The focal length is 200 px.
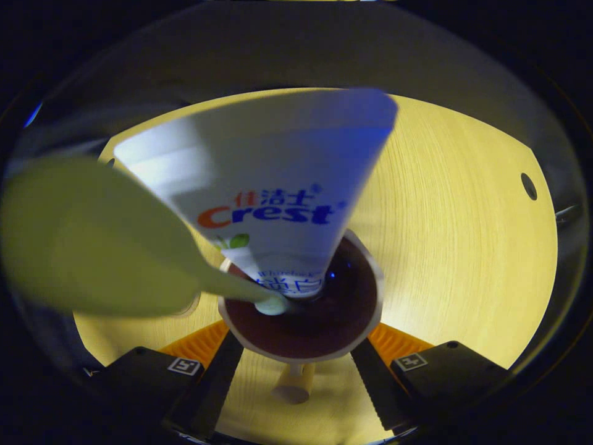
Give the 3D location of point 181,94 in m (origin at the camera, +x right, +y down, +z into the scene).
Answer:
(-0.194, -0.253, 0.228)

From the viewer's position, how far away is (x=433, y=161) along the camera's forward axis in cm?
19.1

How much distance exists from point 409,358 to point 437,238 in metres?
0.154

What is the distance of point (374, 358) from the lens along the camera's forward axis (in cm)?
7.4

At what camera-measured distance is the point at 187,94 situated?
0.233 meters

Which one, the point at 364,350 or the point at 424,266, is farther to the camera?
the point at 424,266

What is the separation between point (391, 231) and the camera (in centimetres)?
18.0

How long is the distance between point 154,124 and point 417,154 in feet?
1.555

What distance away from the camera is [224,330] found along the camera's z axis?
4.17 inches

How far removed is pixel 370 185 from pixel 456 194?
0.372 feet

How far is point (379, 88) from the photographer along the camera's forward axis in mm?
211

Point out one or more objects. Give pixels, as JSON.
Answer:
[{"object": "cup", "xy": [364, 308]}]

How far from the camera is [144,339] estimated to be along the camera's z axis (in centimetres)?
18.3

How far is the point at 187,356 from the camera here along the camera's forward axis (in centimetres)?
6.9

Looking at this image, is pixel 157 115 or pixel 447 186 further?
pixel 157 115

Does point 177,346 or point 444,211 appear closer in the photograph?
point 177,346

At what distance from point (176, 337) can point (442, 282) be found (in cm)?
32.3

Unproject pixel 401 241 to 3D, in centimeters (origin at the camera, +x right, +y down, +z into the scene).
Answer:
(10.4, 2.1, 17.6)
